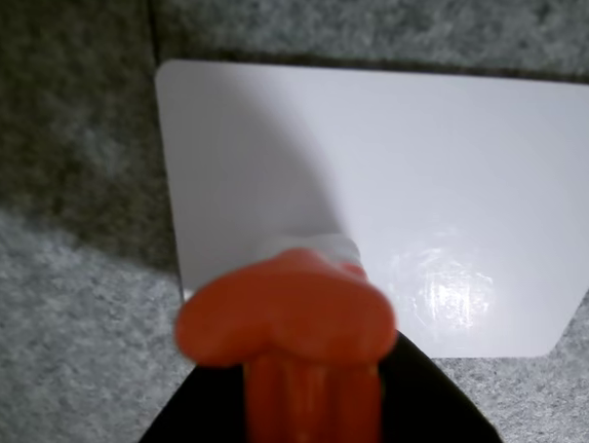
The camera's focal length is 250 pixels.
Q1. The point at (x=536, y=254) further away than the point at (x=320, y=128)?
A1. Yes

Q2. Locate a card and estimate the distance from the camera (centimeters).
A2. (x=383, y=180), 11 cm

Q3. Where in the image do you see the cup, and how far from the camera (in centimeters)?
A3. The camera can't see the cup from here.

